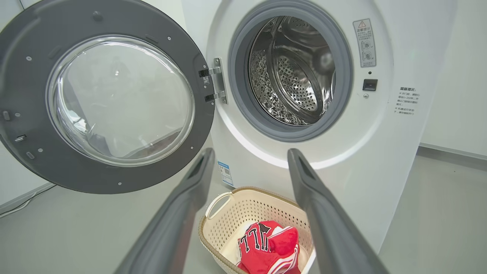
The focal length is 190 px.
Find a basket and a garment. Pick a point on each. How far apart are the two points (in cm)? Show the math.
Basket: pixel (254, 206), depth ≈ 62.1 cm
Garment: pixel (269, 242), depth ≈ 48.2 cm
Difference across the image ≈ 6.1 cm
Depth difference = 62.1 - 48.2 = 13.9 cm
Total distance = √(difference across the image² + depth difference²) = √(6.1² + 13.9²) = 15.2 cm
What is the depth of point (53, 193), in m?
0.941
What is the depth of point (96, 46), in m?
0.360
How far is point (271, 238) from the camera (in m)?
0.501
